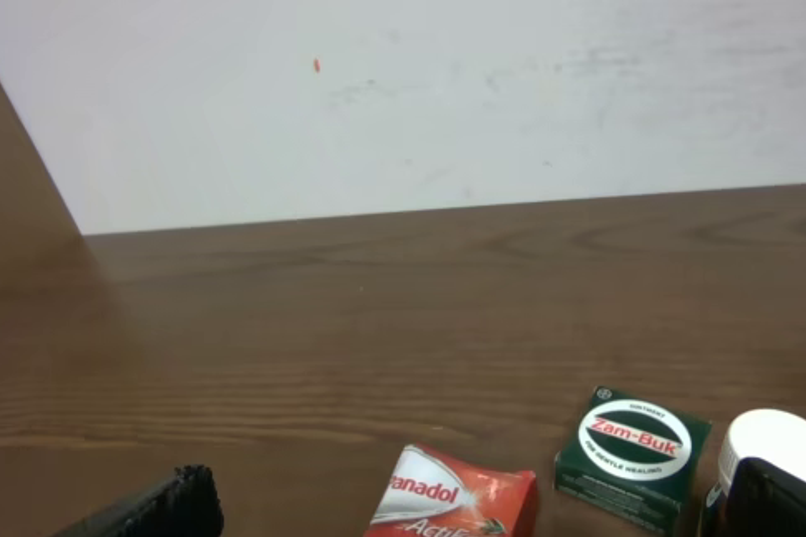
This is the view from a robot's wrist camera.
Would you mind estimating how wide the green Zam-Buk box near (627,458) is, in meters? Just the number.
0.060
